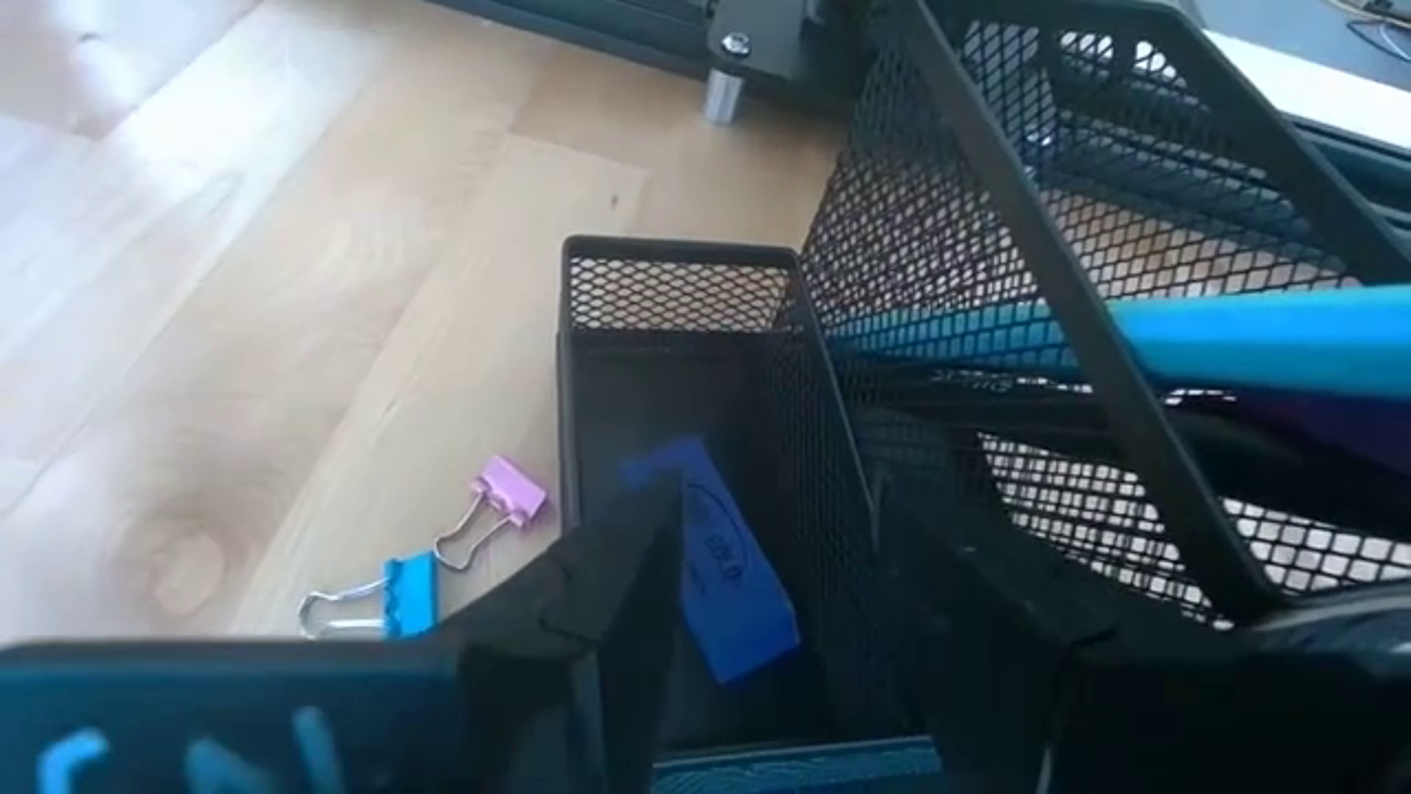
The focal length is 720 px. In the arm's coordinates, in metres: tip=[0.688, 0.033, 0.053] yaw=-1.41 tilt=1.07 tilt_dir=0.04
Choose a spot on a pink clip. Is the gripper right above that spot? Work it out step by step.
Pink clip: at (503, 495)
Going straight down, the gripper lands at: (707, 625)
Offset right in the picture ≈ -0.044 m
Offset up in the picture ≈ 0.025 m
Picture right, in the arm's axes = (cos(yaw), sin(yaw)) = (cos(-1.41), sin(-1.41)) = (0.160, -0.987)
Picture up, in the arm's axes = (-sin(yaw), cos(yaw)) = (0.987, 0.160)
Move = offset right × picture right + offset up × picture up = -0.044 × (0.160, -0.987) + 0.025 × (0.987, 0.160) = (0.018, 0.047) m
Target = tip + move = (0.688, 0.033) + (0.018, 0.047) = (0.706, 0.080) m
Length of the move = √(0.018² + 0.047²) = 0.050 m
Lined up (within 0.02 m)? 0.050 ≥ 0.02, so no
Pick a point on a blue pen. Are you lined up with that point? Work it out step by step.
Blue pen: at (1147, 342)
Going straight down, the gripper lands at: (707, 625)
Offset right in the picture ≈ 0.024 m
Offset up in the picture ≈ -0.006 m (measured parallel to the ground, though from here the point appears above the landing spot)
Picture right, in the arm's axes = (cos(yaw), sin(yaw)) = (cos(-1.41), sin(-1.41)) = (0.160, -0.987)
Picture up, in the arm's axes = (-sin(yaw), cos(yaw)) = (0.987, 0.160)
Move = offset right × picture right + offset up × picture up = 0.024 × (0.160, -0.987) + (-0.006) × (0.987, 0.160) = (-0.002, -0.025) m
Target = tip + move = (0.688, 0.033) + (-0.002, -0.025) = (0.686, 0.008) m
Length of the move = √((-0.002)² + (-0.025)²) = 0.025 m
Lined up (within 0.02 m)? 0.025 ≥ 0.02, so no
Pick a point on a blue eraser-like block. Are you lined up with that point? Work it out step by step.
Blue eraser-like block: at (711, 556)
Going straight down, the gripper lands at: (707, 625)
Offset right in the picture ≈ 0.000 m
Offset up in the picture ≈ 0.014 m
Picture right, in the arm's axes = (cos(yaw), sin(yaw)) = (cos(-1.41), sin(-1.41)) = (0.160, -0.987)
Picture up, in the arm's axes = (-sin(yaw), cos(yaw)) = (0.987, 0.160)
Move = offset right × picture right + offset up × picture up = 0.000 × (0.160, -0.987) + 0.014 × (0.987, 0.160) = (0.014, 0.002) m
Target = tip + move = (0.688, 0.033) + (0.014, 0.002) = (0.702, 0.035) m
Length of the move = √(0.014² + 0.002²) = 0.014 m
Lined up (within 0.02 m)? 0.014 < 0.02, so yes
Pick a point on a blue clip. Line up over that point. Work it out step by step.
Blue clip: at (386, 596)
Going straight down, the gripper lands at: (707, 625)
Offset right in the picture ≈ -0.062 m
Offset up in the picture ≈ 0.001 m
Picture right, in the arm's axes = (cos(yaw), sin(yaw)) = (cos(-1.41), sin(-1.41)) = (0.160, -0.987)
Picture up, in the arm's axes = (-sin(yaw), cos(yaw)) = (0.987, 0.160)
Move = offset right × picture right + offset up × picture up = -0.062 × (0.160, -0.987) + 0.001 × (0.987, 0.160) = (-0.009, 0.061) m
Target = tip + move = (0.688, 0.033) + (-0.009, 0.061) = (0.679, 0.094) m
Length of the move = √((-0.009)² + 0.061²) = 0.062 m
Lined up before the move (within 0.02 m)? 0.062 ≥ 0.02, so no
